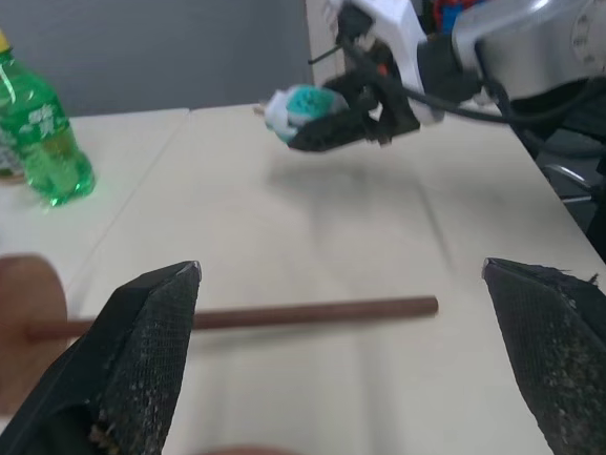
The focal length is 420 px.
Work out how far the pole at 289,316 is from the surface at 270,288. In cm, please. Measured in 3D, the distance from the pole at 289,316 to the surface at 270,288 is 4.9 centimeters.
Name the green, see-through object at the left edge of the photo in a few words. A plastic soda bottle
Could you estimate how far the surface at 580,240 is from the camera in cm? The distance between the camera and the surface at 580,240 comes out to 29.9 centimeters.
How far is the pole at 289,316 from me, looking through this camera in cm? The range from the camera to the pole at 289,316 is 25.3 centimeters.
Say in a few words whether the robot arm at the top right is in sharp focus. No, it's blurry
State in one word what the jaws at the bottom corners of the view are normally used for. Gripping
